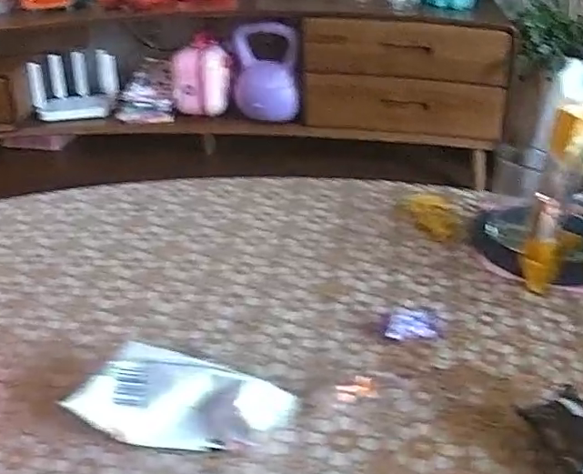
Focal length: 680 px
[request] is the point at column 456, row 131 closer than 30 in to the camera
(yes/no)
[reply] no
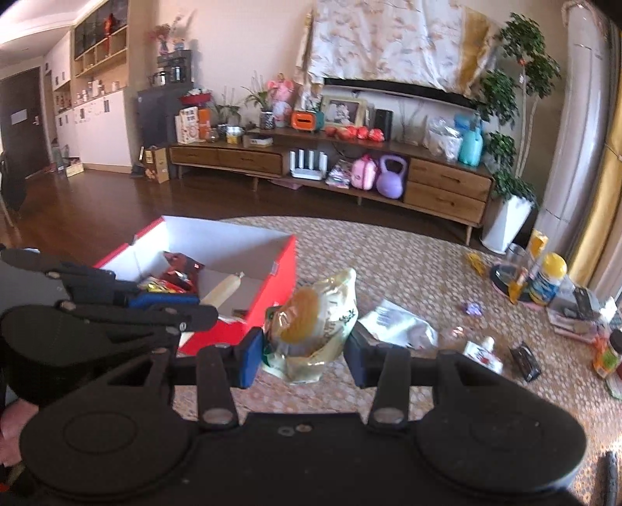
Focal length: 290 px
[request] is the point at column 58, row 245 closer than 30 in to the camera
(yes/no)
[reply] no
